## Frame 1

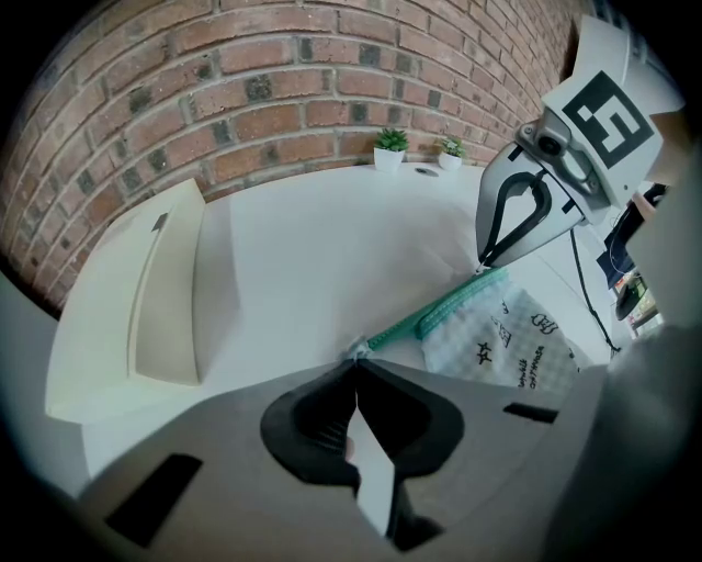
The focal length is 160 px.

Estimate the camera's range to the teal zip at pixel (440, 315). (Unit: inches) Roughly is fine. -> approx. 5 in
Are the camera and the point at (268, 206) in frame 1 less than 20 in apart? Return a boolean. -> true
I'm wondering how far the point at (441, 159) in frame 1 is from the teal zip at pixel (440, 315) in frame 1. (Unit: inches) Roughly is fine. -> approx. 18 in
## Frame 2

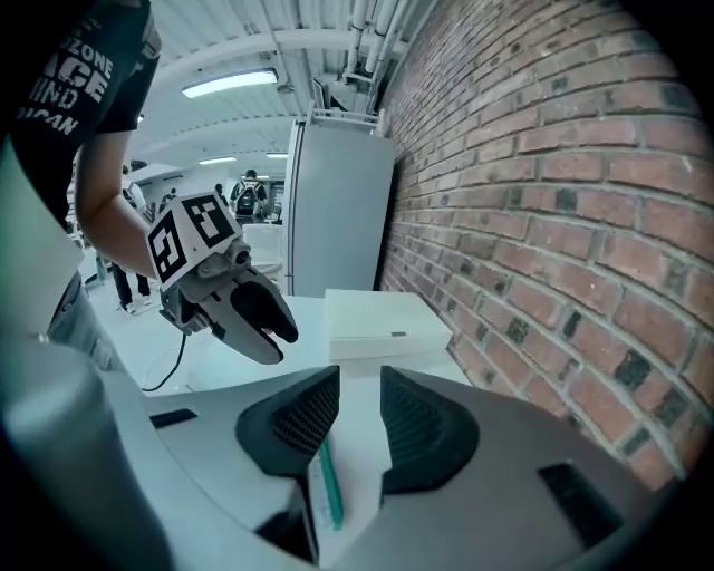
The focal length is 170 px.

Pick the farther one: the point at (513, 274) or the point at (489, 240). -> the point at (489, 240)
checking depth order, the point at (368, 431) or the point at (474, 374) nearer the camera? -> the point at (368, 431)
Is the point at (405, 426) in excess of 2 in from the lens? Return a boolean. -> true
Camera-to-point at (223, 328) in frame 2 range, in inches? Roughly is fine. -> approx. 5 in
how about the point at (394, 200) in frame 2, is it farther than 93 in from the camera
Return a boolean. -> false
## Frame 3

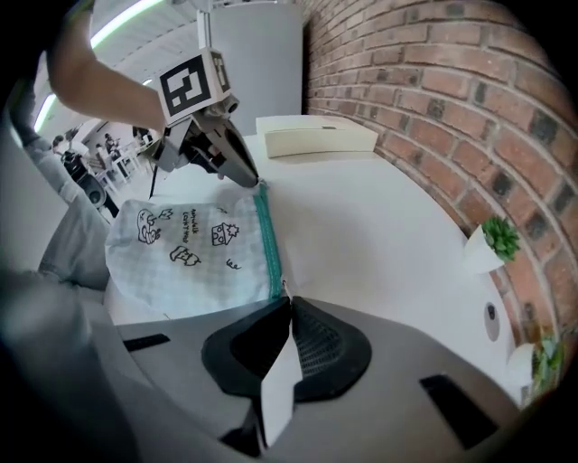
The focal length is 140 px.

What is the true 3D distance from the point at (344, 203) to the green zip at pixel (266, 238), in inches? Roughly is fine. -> approx. 5 in
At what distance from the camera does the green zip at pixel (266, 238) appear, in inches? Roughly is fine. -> approx. 5 in
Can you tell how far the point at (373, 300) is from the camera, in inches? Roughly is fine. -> approx. 4 in
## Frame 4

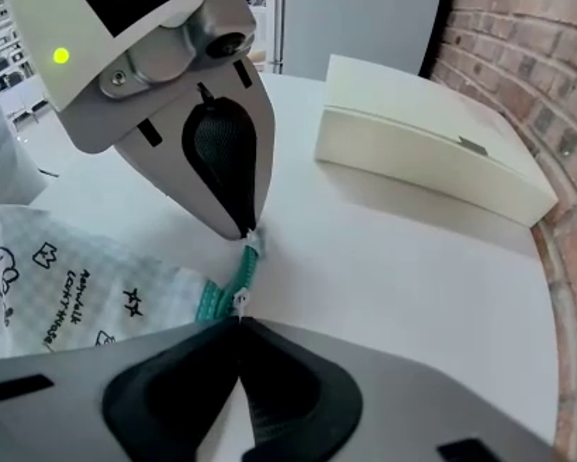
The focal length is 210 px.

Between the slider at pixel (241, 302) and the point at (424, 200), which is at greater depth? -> the point at (424, 200)
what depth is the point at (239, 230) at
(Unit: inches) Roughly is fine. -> approx. 6 in
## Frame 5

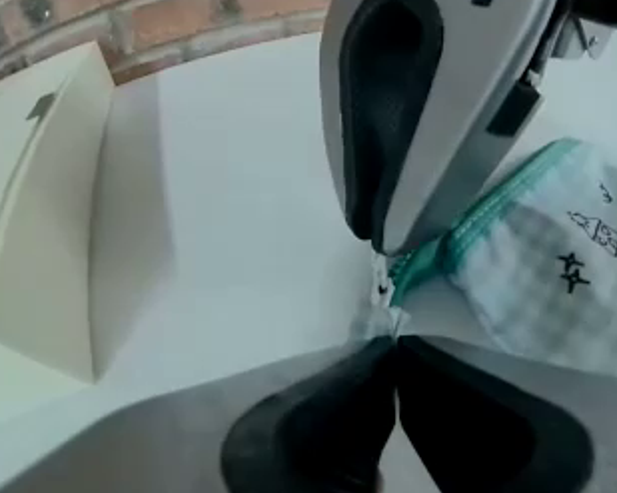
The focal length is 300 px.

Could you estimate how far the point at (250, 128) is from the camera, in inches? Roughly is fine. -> approx. 8 in
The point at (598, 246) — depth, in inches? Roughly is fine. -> approx. 4 in
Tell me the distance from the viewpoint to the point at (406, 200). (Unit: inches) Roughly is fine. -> approx. 4 in
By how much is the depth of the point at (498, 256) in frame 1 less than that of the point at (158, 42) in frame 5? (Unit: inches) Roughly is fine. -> 7 in
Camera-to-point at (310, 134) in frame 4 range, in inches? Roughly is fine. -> approx. 10 in
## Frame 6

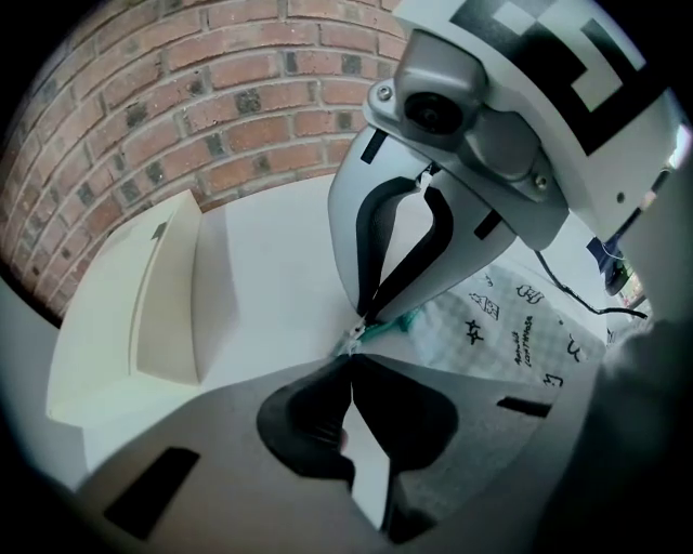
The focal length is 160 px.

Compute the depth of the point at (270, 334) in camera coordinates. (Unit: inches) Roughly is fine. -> approx. 5 in
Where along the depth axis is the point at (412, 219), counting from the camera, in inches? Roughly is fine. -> approx. 9 in
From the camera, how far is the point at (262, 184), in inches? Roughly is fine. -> approx. 11 in
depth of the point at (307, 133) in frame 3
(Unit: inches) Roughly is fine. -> approx. 11 in
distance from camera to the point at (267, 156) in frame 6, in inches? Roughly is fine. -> approx. 10 in
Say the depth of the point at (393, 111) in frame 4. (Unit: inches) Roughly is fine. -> approx. 7 in
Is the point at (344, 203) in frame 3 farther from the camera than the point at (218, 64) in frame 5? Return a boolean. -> false
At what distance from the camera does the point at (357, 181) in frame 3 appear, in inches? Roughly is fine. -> approx. 9 in
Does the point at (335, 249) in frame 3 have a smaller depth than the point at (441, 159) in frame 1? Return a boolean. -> true
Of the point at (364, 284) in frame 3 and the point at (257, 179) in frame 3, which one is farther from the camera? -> the point at (257, 179) in frame 3
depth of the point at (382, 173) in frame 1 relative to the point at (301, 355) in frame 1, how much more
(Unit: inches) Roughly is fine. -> approx. 8 in
